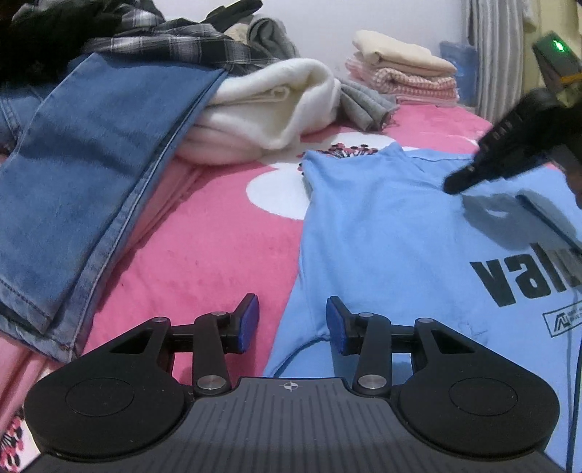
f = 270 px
The white garment at <269, 109> lies at roughly 27.5 centimeters from the camera.
Between the spot at <164, 139> and the white garment at <269, 109>, the distance is 12.2 centimeters.
Measured from the camera, the pink bedspread at <200, 255> is 19.1 centimeters away.
The depth of the light blue T-shirt at <382, 237> is 19.0 centimeters.
In this image, the depth of the spot at <147, 362> is roughly 6.4 centimeters.
The depth of the plaid shirt at <164, 40> is 20.1 centimeters.
The depth of the spot at <375, 199> is 22.7 centimeters.
